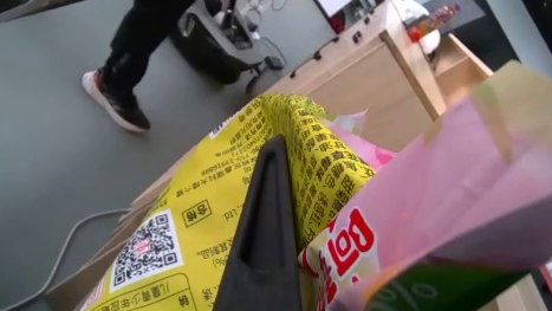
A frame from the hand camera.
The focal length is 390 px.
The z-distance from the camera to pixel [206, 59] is 2.0 metres.
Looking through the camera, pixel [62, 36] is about 1.4 metres away.
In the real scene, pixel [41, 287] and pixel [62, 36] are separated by 0.9 metres, point to point.
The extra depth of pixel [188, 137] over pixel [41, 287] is 0.8 metres.
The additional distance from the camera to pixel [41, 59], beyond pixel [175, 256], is 1.2 metres.
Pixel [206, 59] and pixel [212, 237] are 2.0 metres apart.
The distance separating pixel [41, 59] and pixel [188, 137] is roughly 0.6 metres.
